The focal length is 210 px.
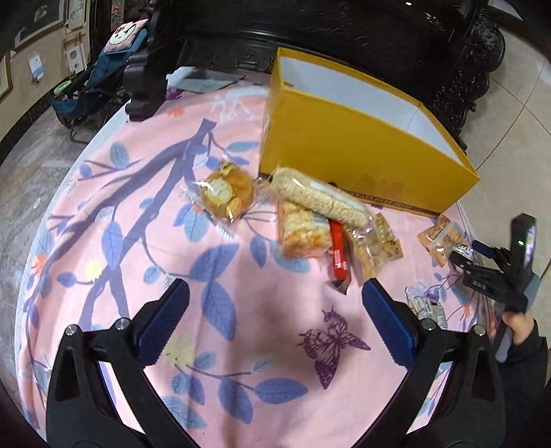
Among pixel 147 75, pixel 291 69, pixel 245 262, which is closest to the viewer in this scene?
pixel 245 262

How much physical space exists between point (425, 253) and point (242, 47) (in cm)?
49.3

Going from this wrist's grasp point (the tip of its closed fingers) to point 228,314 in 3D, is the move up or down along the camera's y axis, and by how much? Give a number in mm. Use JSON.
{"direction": "down", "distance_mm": 44}

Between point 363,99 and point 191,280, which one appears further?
point 363,99

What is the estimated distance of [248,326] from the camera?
6.23 inches

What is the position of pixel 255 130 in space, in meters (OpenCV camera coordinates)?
(-0.031, -0.136, 0.304)

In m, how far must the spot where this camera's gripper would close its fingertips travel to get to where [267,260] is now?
0.066

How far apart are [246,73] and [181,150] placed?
34.5cm

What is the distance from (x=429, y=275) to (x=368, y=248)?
13.3 centimetres

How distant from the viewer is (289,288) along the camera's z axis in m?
0.186

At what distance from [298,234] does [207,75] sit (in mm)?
449

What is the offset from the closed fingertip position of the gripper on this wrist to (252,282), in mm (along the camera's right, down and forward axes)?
(-20, 21, 51)

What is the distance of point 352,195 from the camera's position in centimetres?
25.3

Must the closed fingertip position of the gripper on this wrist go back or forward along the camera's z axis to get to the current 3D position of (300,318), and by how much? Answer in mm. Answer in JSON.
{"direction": "forward", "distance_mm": 41}

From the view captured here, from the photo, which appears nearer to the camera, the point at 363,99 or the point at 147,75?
the point at 147,75

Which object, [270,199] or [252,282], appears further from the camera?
[270,199]

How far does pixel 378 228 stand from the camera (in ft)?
0.717

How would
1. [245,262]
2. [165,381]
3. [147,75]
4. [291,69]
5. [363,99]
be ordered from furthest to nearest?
[363,99] > [291,69] > [147,75] > [245,262] > [165,381]

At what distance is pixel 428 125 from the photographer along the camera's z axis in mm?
310

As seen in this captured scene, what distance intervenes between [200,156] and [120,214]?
0.406 ft

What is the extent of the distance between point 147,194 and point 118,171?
0.215 feet

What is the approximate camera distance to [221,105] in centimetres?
30.9

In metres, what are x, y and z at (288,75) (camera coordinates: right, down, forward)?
(0.024, -0.259, 0.319)

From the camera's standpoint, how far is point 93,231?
0.527 ft

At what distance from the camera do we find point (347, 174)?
0.224 metres

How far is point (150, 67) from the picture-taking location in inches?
8.38

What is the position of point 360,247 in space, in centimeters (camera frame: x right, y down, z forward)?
(8.4, 2.8, 19.4)
